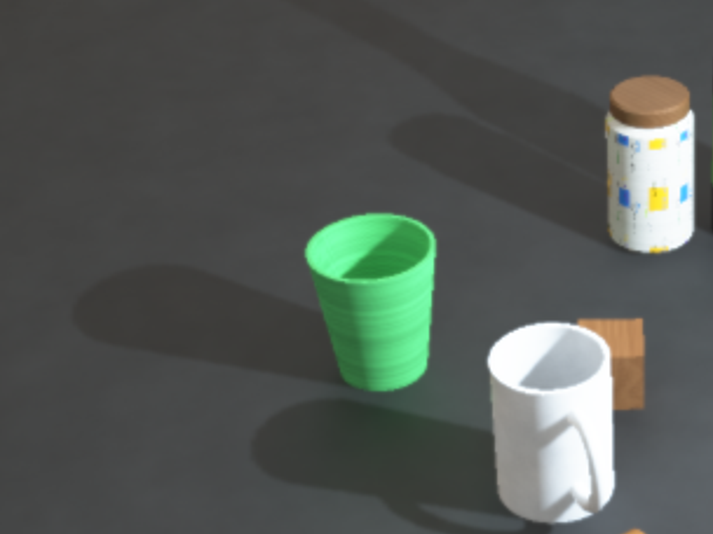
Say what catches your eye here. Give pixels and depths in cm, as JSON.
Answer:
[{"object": "mug", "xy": [552, 425], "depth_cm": 104.8}, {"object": "cup", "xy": [376, 310], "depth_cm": 117.3}]

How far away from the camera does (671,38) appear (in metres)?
1.627

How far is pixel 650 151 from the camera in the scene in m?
1.274

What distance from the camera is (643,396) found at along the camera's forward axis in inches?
45.95

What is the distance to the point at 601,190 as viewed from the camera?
1.412 meters

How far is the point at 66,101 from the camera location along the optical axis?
1621mm

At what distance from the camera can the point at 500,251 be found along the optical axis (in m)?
1.351

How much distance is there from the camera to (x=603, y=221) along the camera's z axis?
1.373 metres
